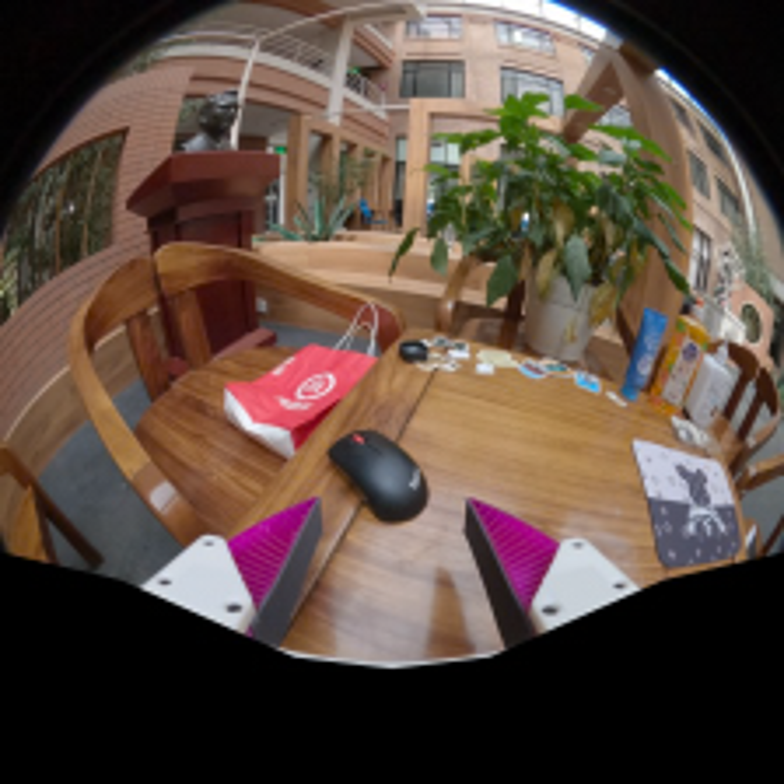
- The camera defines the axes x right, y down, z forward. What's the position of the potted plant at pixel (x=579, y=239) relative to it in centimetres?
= [44.3, -35.9, 55.8]
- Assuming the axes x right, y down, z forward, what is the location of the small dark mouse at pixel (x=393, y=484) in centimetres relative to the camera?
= [0.1, 7.4, 23.4]
